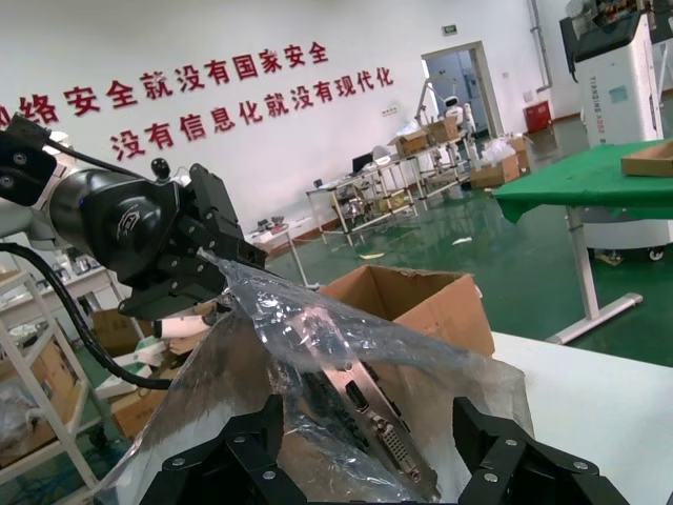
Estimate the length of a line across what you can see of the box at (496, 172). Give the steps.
Real size ≈ 55.4 cm
Edge pixels: (471, 181), (518, 166)
Size in the image = sqrt((518 - 471)^2 + (181 - 166)^2) = 49 px
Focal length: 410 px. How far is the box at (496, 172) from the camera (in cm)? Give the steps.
Depth = focal length * real size / size in the image = 410 * 55.4 / 49 = 463.6 cm
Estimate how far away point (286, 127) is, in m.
5.263
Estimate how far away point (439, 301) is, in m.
0.545
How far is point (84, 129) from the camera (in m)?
4.258
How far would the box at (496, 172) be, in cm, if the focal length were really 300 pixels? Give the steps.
Depth = focal length * real size / size in the image = 300 * 55.4 / 49 = 339.2 cm
